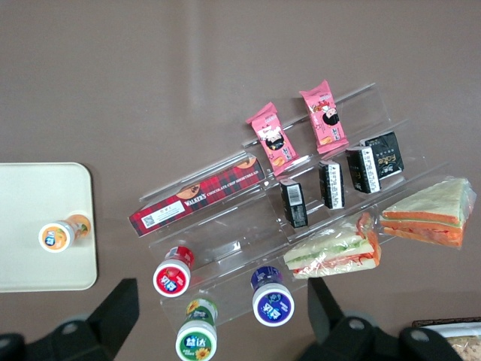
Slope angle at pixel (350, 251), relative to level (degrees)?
44
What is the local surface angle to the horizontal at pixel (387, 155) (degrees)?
5
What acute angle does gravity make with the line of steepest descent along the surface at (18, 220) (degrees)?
90
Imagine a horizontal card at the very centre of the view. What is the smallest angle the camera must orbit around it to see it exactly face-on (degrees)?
6
